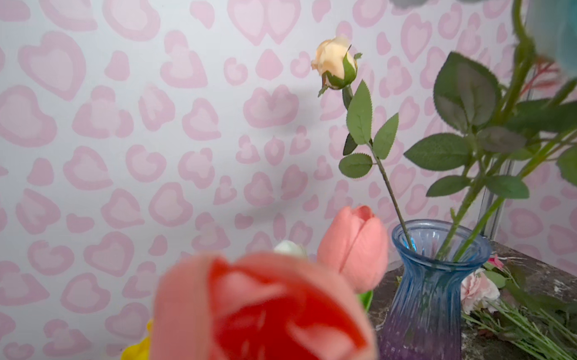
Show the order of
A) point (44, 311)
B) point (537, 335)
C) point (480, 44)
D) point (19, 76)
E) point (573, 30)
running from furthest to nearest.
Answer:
point (480, 44) > point (537, 335) > point (44, 311) > point (19, 76) > point (573, 30)

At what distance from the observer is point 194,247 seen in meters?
0.478

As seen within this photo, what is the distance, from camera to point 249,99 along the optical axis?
1.537 feet

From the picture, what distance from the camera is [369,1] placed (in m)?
0.532

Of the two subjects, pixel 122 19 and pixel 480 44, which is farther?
pixel 480 44

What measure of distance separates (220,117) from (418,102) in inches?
16.54

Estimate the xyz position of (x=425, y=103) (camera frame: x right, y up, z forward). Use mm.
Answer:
(278, 146, 648)

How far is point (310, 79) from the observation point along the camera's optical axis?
0.514 m

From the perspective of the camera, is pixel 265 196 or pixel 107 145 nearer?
pixel 107 145

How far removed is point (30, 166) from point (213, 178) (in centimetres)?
25.6

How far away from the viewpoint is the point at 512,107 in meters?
0.183

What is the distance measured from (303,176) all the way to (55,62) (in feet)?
1.354

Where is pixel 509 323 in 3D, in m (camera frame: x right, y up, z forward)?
(0.350, -0.218, 0.486)

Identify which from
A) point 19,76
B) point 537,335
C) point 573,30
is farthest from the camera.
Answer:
point 537,335

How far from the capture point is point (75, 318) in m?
0.405

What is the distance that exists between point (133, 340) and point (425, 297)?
1.575 feet

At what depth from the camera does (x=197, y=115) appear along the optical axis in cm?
43.5

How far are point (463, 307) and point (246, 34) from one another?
0.541 m

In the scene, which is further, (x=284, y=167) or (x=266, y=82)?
(x=284, y=167)

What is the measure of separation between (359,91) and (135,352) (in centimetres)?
33.3

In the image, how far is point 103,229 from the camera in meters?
0.400

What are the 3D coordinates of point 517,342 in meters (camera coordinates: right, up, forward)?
(0.351, -0.239, 0.470)

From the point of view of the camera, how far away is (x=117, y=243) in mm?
414
